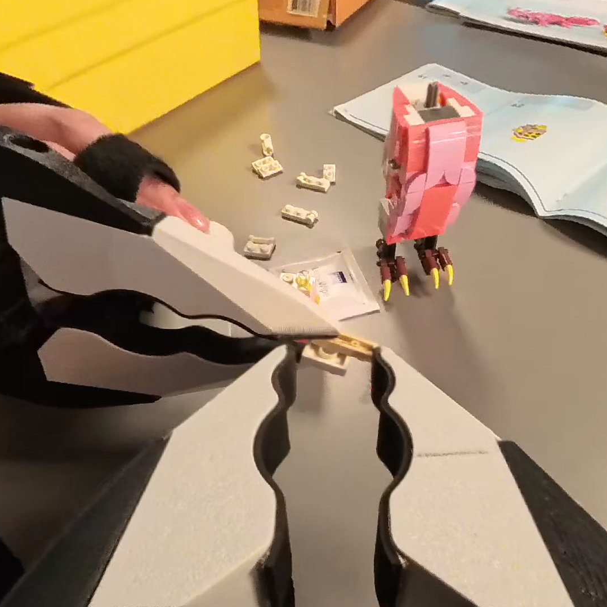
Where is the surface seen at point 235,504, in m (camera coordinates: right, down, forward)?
(-0.012, 0.036, 0.076)

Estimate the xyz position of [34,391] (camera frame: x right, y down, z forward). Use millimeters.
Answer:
(-100, 36, 175)

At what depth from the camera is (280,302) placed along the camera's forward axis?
14.9cm

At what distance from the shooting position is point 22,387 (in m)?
0.174

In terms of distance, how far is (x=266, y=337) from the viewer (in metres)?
0.150

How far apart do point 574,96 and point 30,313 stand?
0.433 m

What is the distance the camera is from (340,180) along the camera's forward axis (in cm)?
33.8

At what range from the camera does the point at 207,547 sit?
0.221 feet

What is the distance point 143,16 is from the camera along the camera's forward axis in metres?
0.368

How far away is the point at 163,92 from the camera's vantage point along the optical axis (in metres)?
0.405

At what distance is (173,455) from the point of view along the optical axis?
0.290ft

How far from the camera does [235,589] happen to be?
0.200 ft

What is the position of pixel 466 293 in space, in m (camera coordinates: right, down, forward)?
(0.092, -0.002, 0.252)
